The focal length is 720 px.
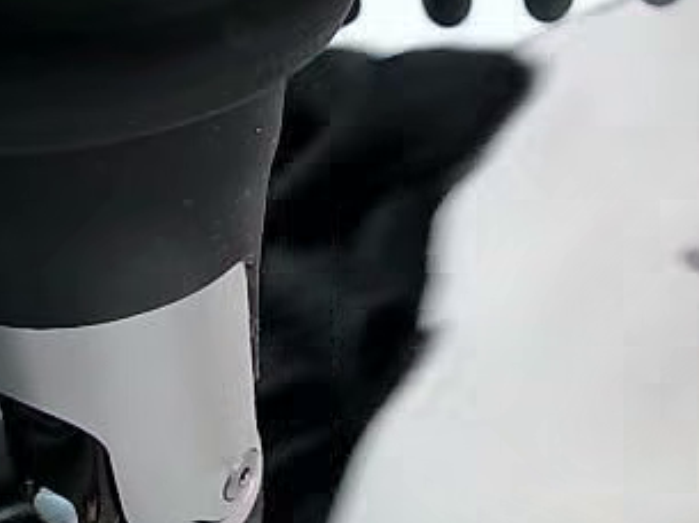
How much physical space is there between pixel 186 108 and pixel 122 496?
0.156ft

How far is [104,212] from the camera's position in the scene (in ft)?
0.211

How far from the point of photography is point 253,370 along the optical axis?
0.092 meters

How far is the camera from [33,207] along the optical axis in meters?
0.063

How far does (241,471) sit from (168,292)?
3.2 centimetres

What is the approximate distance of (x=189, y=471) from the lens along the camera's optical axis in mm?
87

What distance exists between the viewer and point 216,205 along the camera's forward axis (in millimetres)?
70

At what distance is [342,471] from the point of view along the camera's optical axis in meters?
0.210

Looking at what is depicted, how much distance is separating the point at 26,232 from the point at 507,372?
0.536ft

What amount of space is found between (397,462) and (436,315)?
0.179 feet

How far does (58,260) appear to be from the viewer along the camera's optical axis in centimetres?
6.7

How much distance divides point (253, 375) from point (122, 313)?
24 millimetres

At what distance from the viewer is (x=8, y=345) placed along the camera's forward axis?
73 mm

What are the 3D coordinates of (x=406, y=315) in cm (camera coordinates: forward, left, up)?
(24.6, -2.0, -1.8)

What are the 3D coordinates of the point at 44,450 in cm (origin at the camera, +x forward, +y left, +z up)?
(8.2, 3.1, -1.9)

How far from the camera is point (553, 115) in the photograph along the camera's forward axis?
0.296 metres

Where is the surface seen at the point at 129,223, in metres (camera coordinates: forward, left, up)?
(0.066, 0.019, 0.003)
